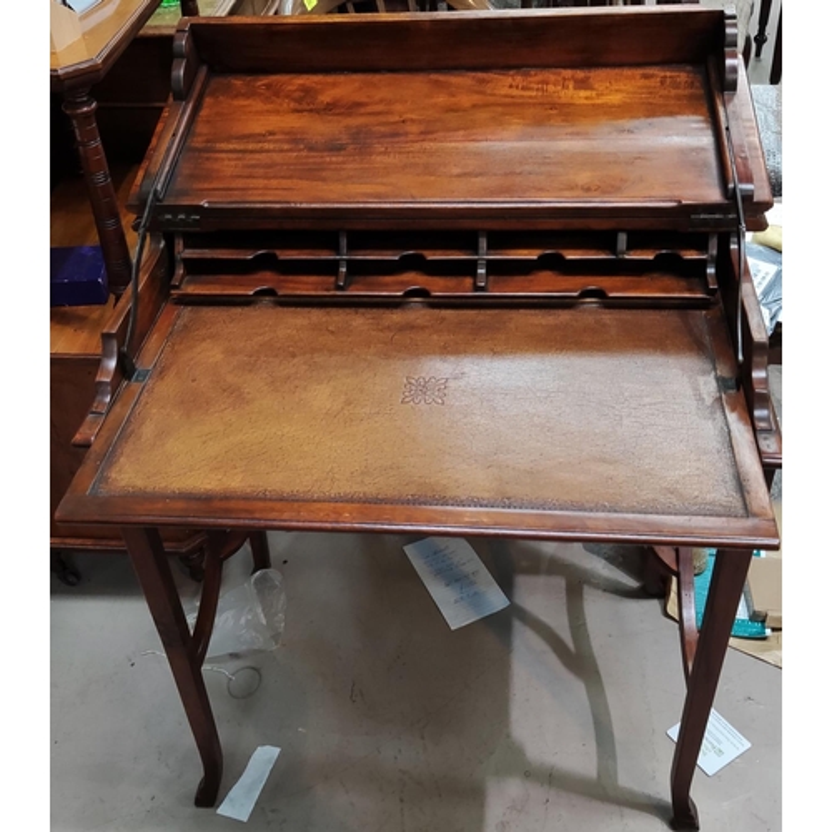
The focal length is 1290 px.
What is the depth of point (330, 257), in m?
1.720
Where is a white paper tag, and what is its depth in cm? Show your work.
Position in the image: (456, 579)
Opposite edges: (418, 541), (490, 614)
Size in the image = √((490 - 418)² + (614 - 541)²) = 103 px
Actual size ≈ 18.5 cm
Distance = focal length · actual size / size in the image = 1290 · 18.5 / 103 = 231.7 cm
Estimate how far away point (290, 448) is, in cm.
154.9
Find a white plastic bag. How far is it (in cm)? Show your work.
Position in the image: (248, 618)
Opposite edges: (210, 659), (282, 576)
Size in the image = √((282 - 210)² + (659 - 576)²) = 110 px
Actual size ≈ 19.4 cm
Distance = focal length · actual size / size in the image = 1290 · 19.4 / 110 = 227.5 cm
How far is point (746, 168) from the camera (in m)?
1.641
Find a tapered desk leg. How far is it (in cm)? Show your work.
Position in the image: (178, 653)
Opposite edges: (142, 529), (215, 799)
Size in the image = √((215 - 142)² + (799 - 529)²) = 280 px
Actual size ≈ 38.8 cm
Distance = focal length · actual size / size in the image = 1290 · 38.8 / 280 = 178.8 cm
